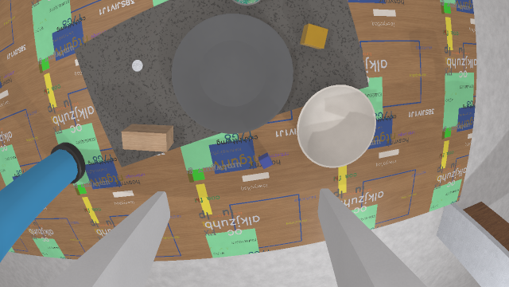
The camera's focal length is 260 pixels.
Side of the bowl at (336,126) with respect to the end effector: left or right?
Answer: Right
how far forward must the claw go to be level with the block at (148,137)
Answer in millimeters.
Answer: Roughly 256 mm
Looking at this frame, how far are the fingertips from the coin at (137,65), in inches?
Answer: Roughly 14.5 in
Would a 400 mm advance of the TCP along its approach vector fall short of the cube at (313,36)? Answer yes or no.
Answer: No
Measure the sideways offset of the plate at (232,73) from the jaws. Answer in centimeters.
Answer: Left by 3.1 cm
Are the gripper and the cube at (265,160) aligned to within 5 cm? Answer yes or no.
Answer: No
